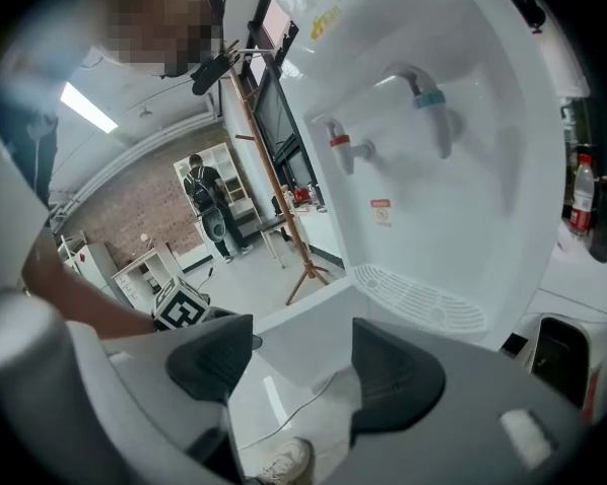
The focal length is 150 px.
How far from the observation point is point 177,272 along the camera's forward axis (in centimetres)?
263.9

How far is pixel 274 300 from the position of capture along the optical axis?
1040 mm

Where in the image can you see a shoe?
[280, 466]

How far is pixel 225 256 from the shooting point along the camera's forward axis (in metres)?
2.377

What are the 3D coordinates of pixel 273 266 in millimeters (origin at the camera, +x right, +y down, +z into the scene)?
(-310, 247, 1574)

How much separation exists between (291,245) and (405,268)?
1.762 meters

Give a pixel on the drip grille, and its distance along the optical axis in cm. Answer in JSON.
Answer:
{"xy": [416, 297], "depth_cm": 18.4}

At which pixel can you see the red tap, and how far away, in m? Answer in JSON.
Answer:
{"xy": [339, 143], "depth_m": 0.166}

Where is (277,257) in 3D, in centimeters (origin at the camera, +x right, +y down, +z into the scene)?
(-24.2, 13.7, 142.6)

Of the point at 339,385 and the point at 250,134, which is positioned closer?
the point at 339,385

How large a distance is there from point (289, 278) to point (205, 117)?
3.356m

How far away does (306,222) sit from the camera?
136.6cm

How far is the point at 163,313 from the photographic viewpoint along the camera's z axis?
0.167 m

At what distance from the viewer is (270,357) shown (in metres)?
0.330

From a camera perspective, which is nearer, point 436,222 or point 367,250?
point 436,222

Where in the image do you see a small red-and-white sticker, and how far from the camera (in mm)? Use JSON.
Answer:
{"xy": [381, 212], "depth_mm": 217}

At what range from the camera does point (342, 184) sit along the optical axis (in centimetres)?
24.7

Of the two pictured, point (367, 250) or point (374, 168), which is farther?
point (367, 250)

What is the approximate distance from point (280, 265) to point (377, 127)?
138.6 cm

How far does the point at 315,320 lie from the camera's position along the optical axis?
1.121ft

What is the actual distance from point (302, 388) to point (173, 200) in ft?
11.632
